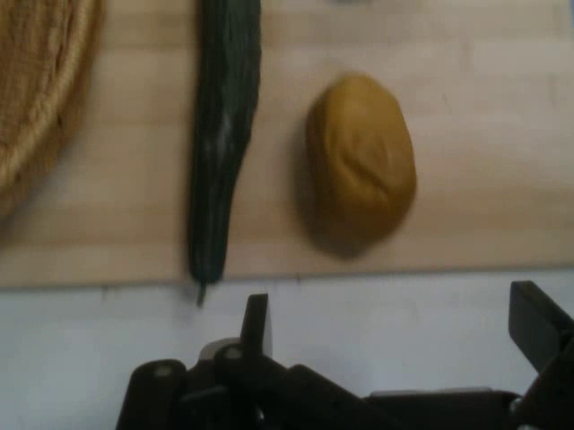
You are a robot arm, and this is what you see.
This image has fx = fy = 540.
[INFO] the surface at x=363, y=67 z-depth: 34 cm.
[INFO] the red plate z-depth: Not in view.
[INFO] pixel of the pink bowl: Not found.
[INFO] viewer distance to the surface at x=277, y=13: 35 cm.
